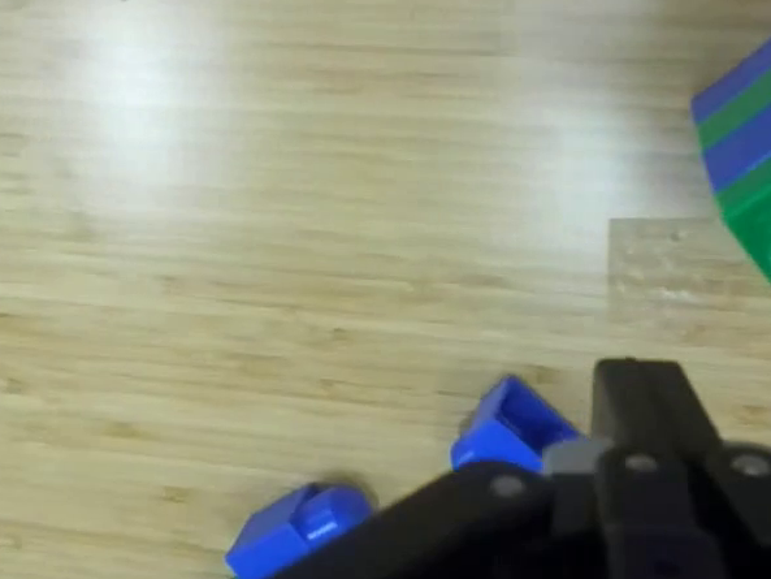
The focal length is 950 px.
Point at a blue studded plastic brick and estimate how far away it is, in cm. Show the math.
Pixel: (315, 511)
Edges: (228, 565), (357, 489)
Size in pixels = √((357 − 228)² + (565 − 489)²) = 150 px
True size ≈ 6.3 cm
Depth = focal length × true size ÷ size in pixels = 950 × 6.3 ÷ 150 = 39.9 cm
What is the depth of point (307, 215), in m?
0.371
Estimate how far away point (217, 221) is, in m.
0.378
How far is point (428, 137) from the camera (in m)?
0.352
